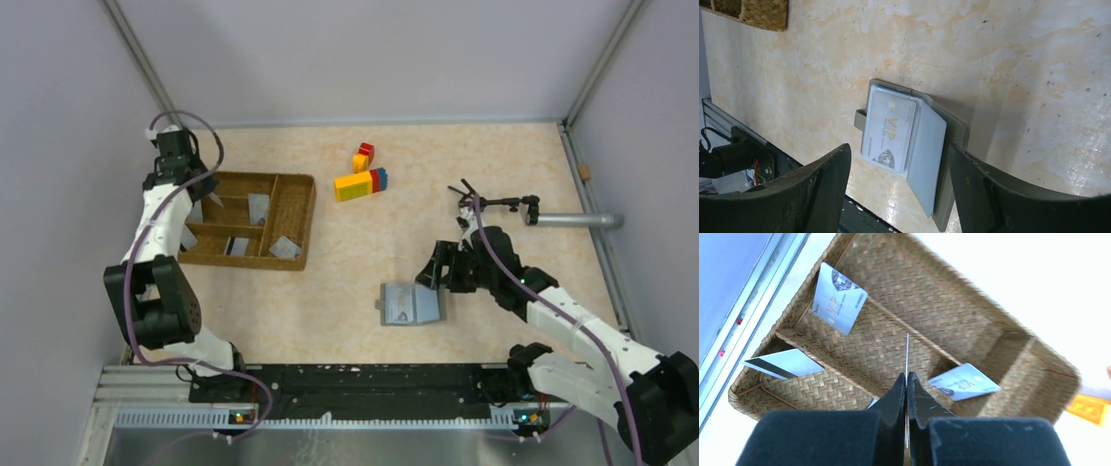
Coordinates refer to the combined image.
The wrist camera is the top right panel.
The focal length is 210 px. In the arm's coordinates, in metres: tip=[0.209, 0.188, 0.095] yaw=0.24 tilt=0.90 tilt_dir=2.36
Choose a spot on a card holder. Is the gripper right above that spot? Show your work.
Card holder: at (953, 127)
Where the gripper would land: (928, 134)
Gap right in the image ≈ 0.028 m
Gap up in the image ≈ 0.013 m
Image right, in the arm's axes = (cos(yaw), sin(yaw)) = (cos(0.24), sin(0.24)) = (0.971, 0.238)
Image up, in the arm's axes = (-sin(yaw), cos(yaw)) = (-0.238, 0.971)
Move = gap right × image right + gap up × image up = 0.028 × (0.971, 0.238) + 0.013 × (-0.238, 0.971) = (0.024, 0.019) m
Target = tip + move = (0.209, 0.188) + (0.024, 0.019) = (0.233, 0.207) m
Distance to move = √(0.024² + 0.019²) = 0.031 m
Lined up (within 0.02 m)? 0.031 ≥ 0.02, so no
